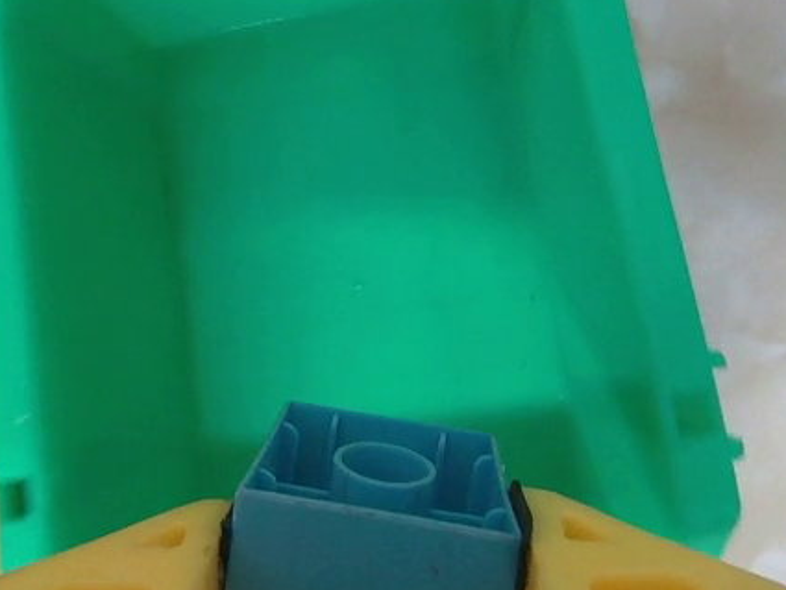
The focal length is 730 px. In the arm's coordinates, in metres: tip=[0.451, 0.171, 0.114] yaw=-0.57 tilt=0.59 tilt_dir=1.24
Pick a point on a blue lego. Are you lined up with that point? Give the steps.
Blue lego: pixel (374, 559)
Where the gripper would land: (369, 537)
Error right in the image ~ 0.003 m
Error up in the image ~ 0.002 m
Image right, in the arm's axes = (cos(yaw), sin(yaw)) = (cos(-0.57), sin(-0.57)) = (0.842, -0.540)
Image up, in the arm's axes = (-sin(yaw), cos(yaw)) = (0.540, 0.842)
Move = error right * image right + error up * image up = 0.003 * (0.842, -0.540) + 0.002 * (0.540, 0.842) = (0.004, 0.000) m
Goal = tip + move = (0.451, 0.171) + (0.004, 0.000) = (0.455, 0.171) m
Distance to move = sqrt(0.004**2 + 0.000**2) = 0.004 m
Lined up (within 0.02 m)? 0.004 < 0.02, so yes
